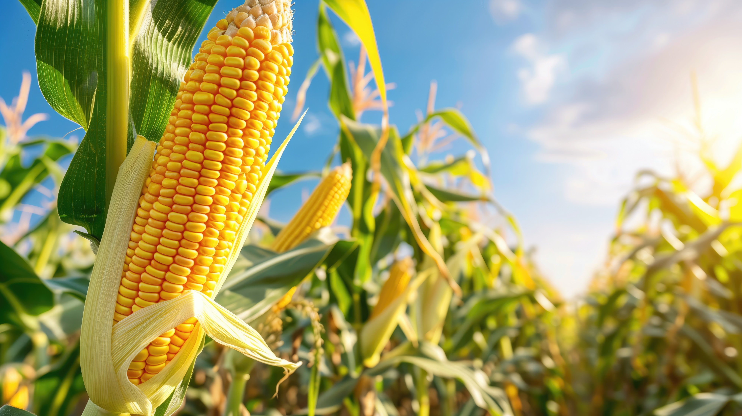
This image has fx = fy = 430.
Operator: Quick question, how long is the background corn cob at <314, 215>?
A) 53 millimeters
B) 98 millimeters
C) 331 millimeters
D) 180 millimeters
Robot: D
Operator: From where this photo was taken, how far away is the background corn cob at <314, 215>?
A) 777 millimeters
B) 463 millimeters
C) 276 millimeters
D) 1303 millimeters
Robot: B
